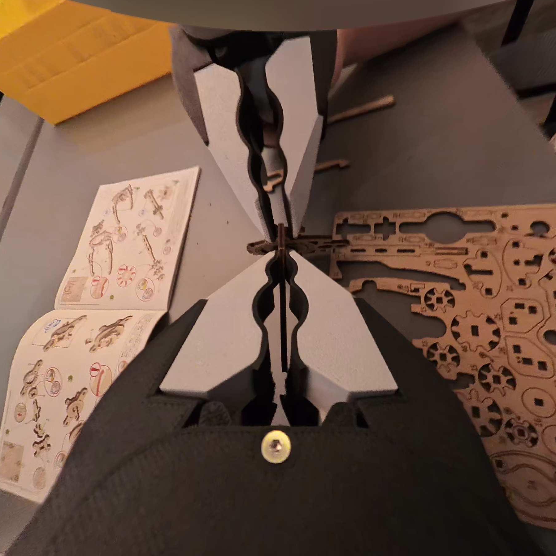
Operator: Estimate, in the real 3D scene, the distance from the open instruction booklet at (115, 266) to the grey table at (437, 137). Tell me briefly.
Robot: Roughly 0.308 meters in a straight line.
Operator: Can you tell how far the yellow box at (67, 57) is from the camera? Tell me briefly.
Robot: Looks like 0.319 meters.
Operator: So is the point at (375, 376) further from the camera than 0.034 meters, would you say? Return a boolean.
Robot: true
Operator: how far apart the laser-cut plywood sheet at (469, 297) and the yellow box at (67, 57)
Answer in a sentence.
Robot: The distance is about 0.511 meters.
Operator: If you stretched a string from the point at (523, 322) straight to the strip at (308, 244), how long would it be? Tell me briefly.
Robot: Straight line: 0.126 meters.
Operator: So which is further, the grey table at (437, 137) or the laser-cut plywood sheet at (469, 297)? Answer in a sentence.
Robot: That would be the grey table.
Operator: Now find how far the point at (193, 192) is from the point at (170, 528). Tell me briefly.
Robot: Straight line: 0.256 meters.
Operator: Give me the depth of the point at (523, 322). Tell me briefly.
Robot: About 0.134 meters.
